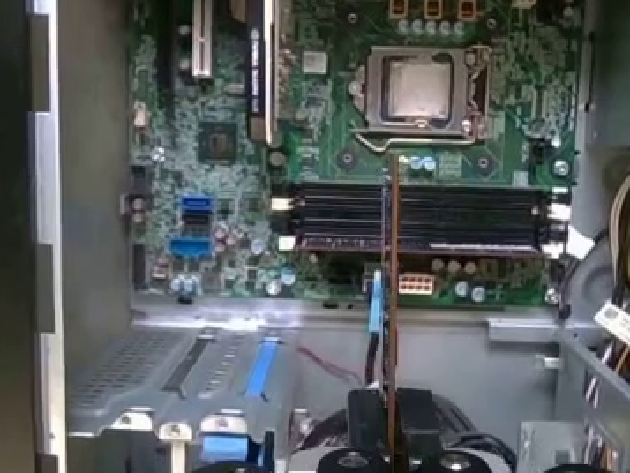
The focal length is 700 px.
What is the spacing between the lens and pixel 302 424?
1.139 feet

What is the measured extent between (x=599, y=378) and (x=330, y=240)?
0.496 feet

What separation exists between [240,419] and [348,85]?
19.7 cm

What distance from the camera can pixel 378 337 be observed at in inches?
15.34

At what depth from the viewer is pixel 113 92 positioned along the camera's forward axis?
0.35m

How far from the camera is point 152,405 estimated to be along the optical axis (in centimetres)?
28.3

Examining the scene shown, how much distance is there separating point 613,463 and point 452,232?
0.458 feet

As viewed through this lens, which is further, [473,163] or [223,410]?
[473,163]

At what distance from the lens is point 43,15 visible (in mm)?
233

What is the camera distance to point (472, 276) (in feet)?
1.28

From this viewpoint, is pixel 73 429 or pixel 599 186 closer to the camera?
pixel 73 429

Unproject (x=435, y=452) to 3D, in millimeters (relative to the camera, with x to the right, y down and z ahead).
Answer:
(23, 41, 133)

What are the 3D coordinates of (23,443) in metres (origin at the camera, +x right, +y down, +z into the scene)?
(-0.104, 0.074, 0.251)

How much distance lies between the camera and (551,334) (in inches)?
15.76

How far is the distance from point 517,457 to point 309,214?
17.1 cm

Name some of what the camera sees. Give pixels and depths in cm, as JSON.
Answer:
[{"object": "green motherboard", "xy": [334, 29], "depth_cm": 37.8}]

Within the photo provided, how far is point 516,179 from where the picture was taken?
38.5 centimetres

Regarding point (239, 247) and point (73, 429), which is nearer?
point (73, 429)
